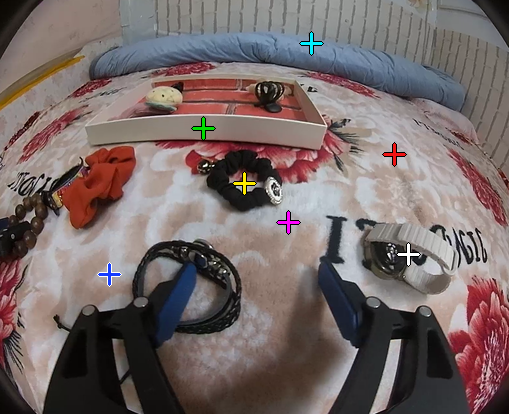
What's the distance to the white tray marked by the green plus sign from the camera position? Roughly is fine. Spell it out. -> Two hundred ten millimetres
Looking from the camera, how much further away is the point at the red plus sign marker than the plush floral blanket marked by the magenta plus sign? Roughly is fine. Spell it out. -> Ninety-one millimetres
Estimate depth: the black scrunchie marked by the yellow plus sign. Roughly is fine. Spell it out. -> One hundred eighty-two millimetres
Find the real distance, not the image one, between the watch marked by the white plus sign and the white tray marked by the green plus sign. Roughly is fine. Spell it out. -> Two hundred forty-three millimetres
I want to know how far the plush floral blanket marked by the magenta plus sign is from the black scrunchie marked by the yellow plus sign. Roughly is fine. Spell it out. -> Fifty-six millimetres
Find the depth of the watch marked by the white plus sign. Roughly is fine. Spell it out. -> One hundred thirty millimetres
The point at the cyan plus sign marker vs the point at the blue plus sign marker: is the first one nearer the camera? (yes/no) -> No
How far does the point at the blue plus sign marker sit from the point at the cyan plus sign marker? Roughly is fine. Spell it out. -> Nine hundred sixty-three millimetres
